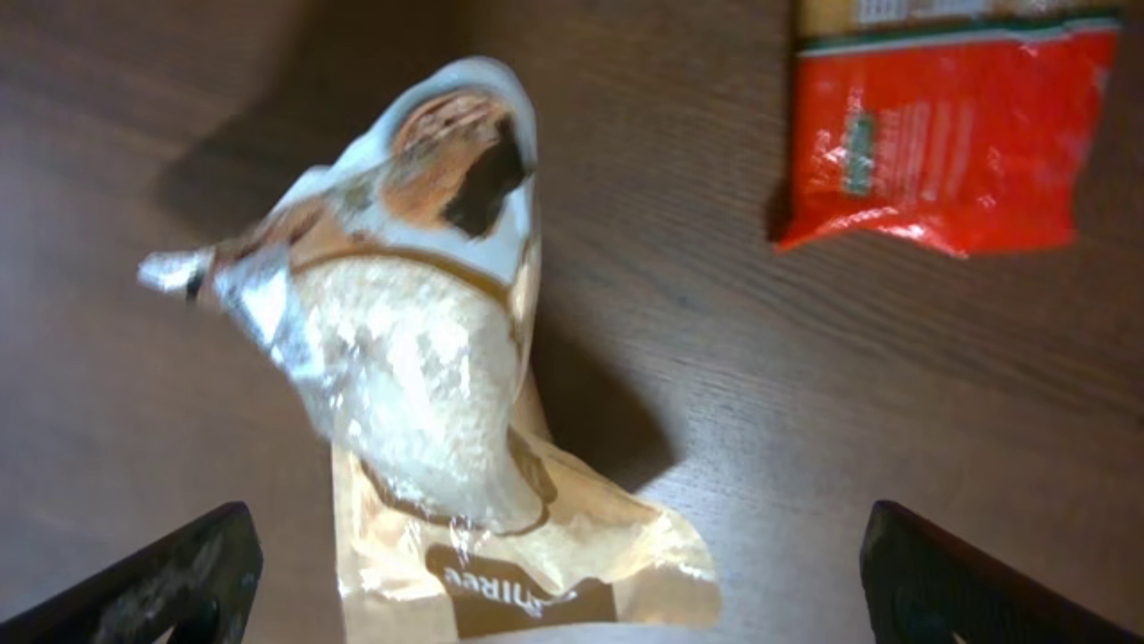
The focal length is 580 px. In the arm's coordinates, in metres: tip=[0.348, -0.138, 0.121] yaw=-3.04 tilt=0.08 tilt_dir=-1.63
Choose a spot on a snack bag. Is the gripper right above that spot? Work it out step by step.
Snack bag: at (951, 86)
Going straight down, the gripper lands at: (564, 293)
Offset right in the image ≈ 0.108 m
Offset up in the image ≈ 0.071 m
Image right, in the arm's axes = (cos(yaw), sin(yaw)) = (cos(-3.04), sin(-3.04)) = (-0.995, -0.101)
Image up, in the arm's axes = (-sin(yaw), cos(yaw)) = (0.101, -0.995)
Move = offset right · image right + offset up · image up = 0.108 · (-0.995, -0.101) + 0.071 · (0.101, -0.995) = (-0.100, -0.082) m
Target = tip + move = (0.348, -0.138) + (-0.100, -0.082) = (0.248, -0.220) m
Distance to move = √((-0.100)² + (-0.082)²) = 0.129 m
Lined up (within 0.02 m)? 0.129 ≥ 0.02, so no
